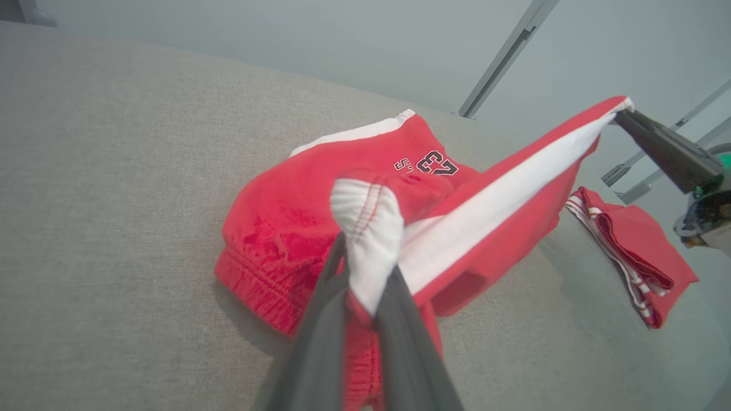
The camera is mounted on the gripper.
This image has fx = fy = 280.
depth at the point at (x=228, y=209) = 19.4 centimetres.
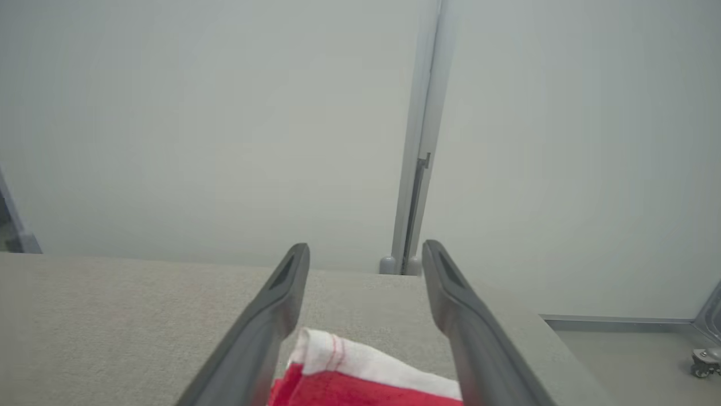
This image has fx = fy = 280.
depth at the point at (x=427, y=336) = 29.6 centimetres.
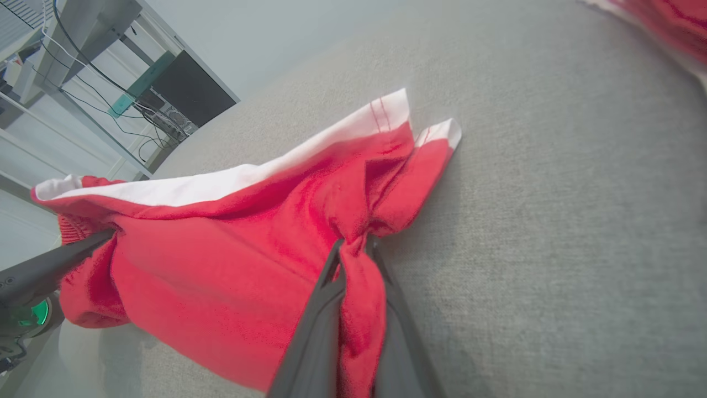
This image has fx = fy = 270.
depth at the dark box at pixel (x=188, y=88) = 151.6 centimetres.
